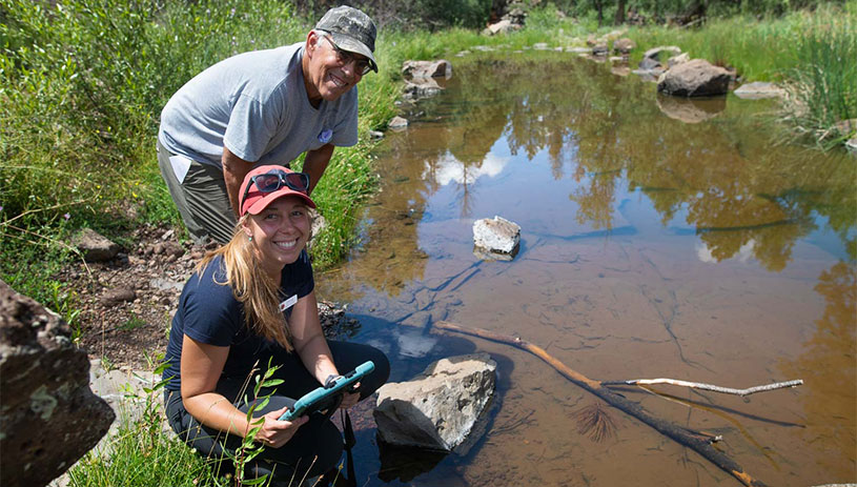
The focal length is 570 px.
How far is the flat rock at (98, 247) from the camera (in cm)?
375.8
